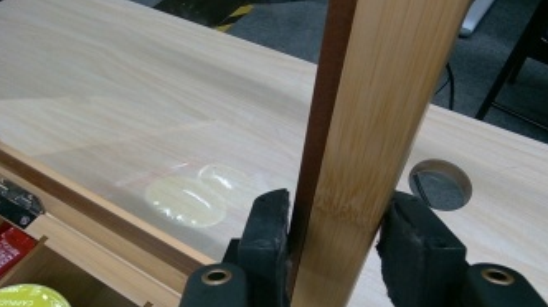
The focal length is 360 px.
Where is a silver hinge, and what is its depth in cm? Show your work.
Location: (15, 203)
Edges: (6, 219), (24, 189)
Apparent size = sqrt((24 - 6)**2 + (219 - 189)**2) = 35 px
Real size ~ 1.9 cm
Depth = focal length * real size / apparent size = 360 * 1.9 / 35 = 19.5 cm
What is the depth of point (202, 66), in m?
0.37
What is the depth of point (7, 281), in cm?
16.9
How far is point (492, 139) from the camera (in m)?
0.31
